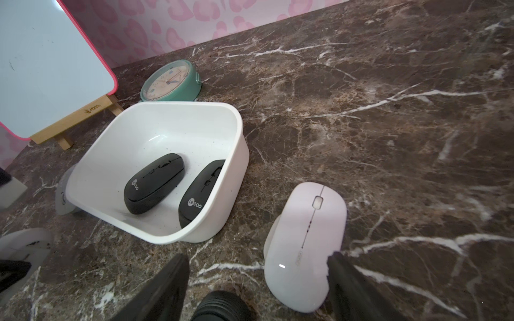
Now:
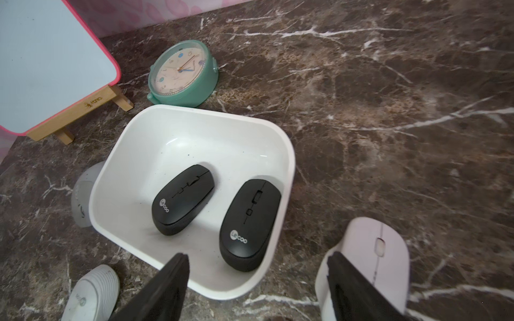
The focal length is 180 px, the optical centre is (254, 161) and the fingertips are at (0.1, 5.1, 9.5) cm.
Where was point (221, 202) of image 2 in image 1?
[189, 184]
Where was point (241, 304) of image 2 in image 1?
[195, 274]
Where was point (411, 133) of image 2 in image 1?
[354, 115]
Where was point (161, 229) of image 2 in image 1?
[129, 207]
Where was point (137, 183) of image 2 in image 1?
[118, 175]
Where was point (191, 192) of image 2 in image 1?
[161, 174]
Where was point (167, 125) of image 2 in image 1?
[149, 121]
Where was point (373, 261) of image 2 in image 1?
[310, 213]
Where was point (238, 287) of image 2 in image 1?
[178, 231]
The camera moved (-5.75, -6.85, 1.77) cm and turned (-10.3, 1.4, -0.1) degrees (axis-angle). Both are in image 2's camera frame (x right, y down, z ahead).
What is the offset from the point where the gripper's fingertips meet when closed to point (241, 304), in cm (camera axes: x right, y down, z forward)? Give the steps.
Same point in image 1: (195, 274)
Lens distortion: small
Without the rotation = (195, 274) rotated by (10.3, -1.4, 0.1) degrees = (195, 234)
Shift in y = 234 - 304 = -70 px
Pixels from centre = 234 - 161 = 73 px
Depth = (focal length * move down - pixels from centre * move ahead) / shift = (180 * (-6.85) - 73 * 1.77) / (-70) = (-1233 - 129.21) / (-70) = -1362.21 / (-70) = 19.5 cm
Right of the camera ≈ -1.5 cm
Down from the camera ≈ 14.5 cm
Offset = (right, down, depth) - fingertips = (-1.5, 14.5, 19.5) - (0.1, 5.1, 9.5) = (-1.6, 9.4, 10.0) cm
Between the fingers? no
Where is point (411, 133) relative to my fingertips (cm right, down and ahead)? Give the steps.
Same point in image 1: (354, 115)
Lens distortion: small
Without the rotation = (354, 115) rotated by (10.3, -1.4, 0.1) degrees = (355, 80)
Shift in x = 355 - 411 = -56 px
Pixels from centre = 355 - 254 = 101 px
Depth = (focal length * move right - pixels from centre * move ahead) / shift = (180 * (-5.75) - 101 * 1.77) / (-56) = (-1035 - 178.77) / (-56) = -1213.77 / (-56) = 21.7 cm
Right of the camera ≈ 18.9 cm
Down from the camera ≈ -3.1 cm
Offset = (right, down, depth) - fingertips = (18.9, -3.1, 21.7) - (0.1, 5.1, 9.5) = (18.8, -8.2, 12.2) cm
Between the fingers? no
